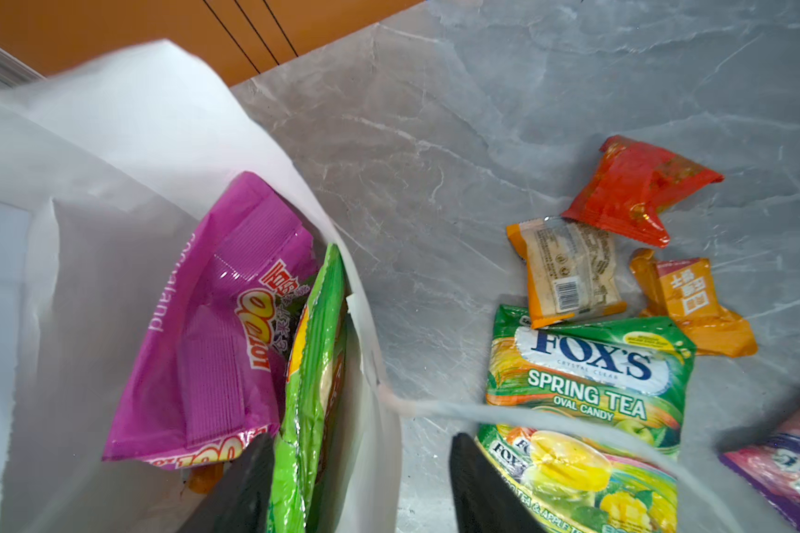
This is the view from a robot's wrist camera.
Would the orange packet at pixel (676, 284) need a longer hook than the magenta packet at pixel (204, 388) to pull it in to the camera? Yes.
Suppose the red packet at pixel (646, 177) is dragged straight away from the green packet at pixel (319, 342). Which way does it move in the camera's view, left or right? Right.
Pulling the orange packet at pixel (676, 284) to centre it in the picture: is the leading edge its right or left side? Left.
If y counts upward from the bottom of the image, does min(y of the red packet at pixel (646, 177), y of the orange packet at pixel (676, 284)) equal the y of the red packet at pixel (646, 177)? No.
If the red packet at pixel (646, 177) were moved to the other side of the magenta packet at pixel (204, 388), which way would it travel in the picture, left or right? Left.
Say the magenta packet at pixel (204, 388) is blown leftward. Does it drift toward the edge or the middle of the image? The edge.
